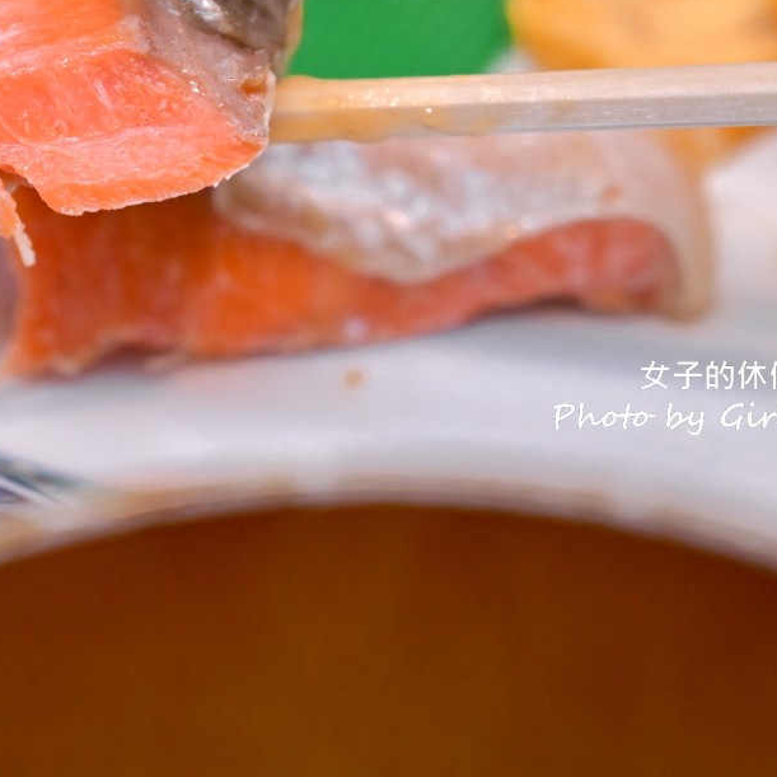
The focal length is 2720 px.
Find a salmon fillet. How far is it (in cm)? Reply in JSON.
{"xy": [365, 248], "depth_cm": 26.7}
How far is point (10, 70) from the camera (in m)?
0.251
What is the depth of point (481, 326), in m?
0.272
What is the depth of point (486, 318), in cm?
27.3
